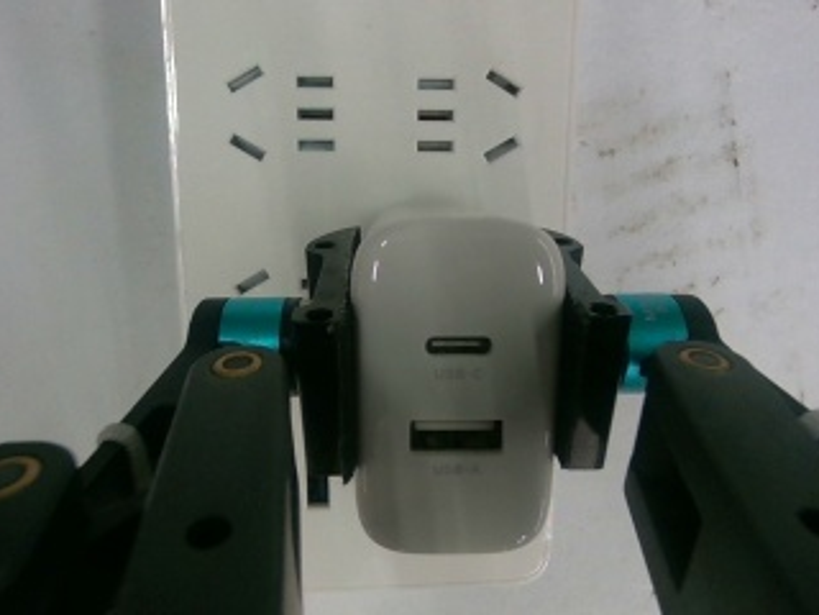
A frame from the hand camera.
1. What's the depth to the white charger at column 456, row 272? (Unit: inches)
3.4 in.
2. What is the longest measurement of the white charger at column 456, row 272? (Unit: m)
Roughly 0.057 m.
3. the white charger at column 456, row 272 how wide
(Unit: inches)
Roughly 1.2 in.
